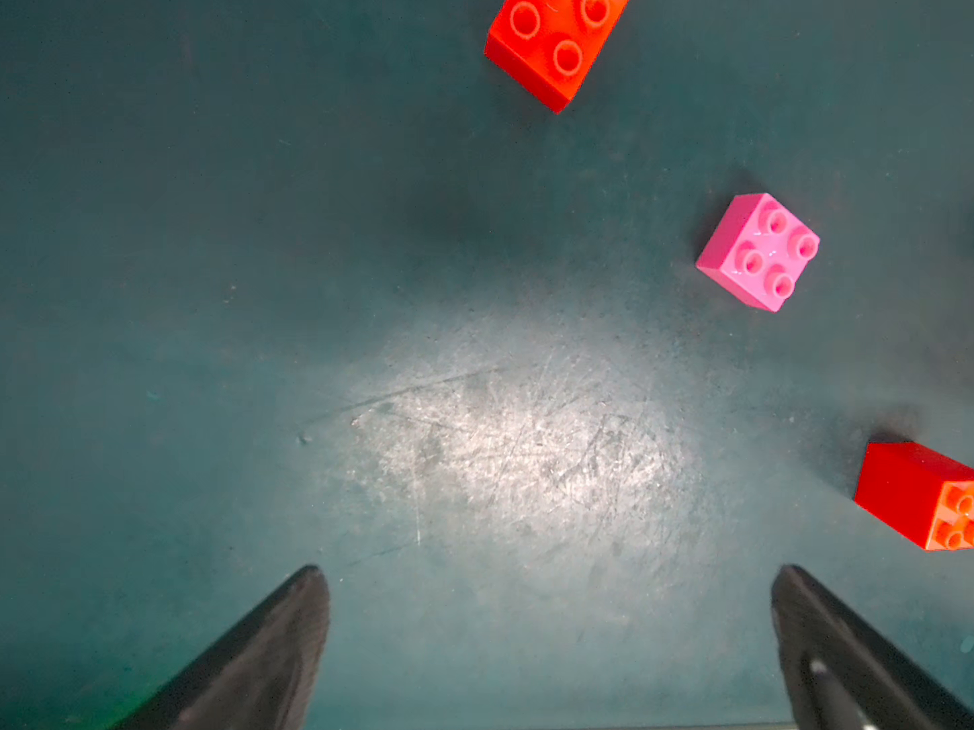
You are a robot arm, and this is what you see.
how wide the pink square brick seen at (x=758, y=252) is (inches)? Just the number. 1.4
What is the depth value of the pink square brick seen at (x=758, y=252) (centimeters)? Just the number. 16.5
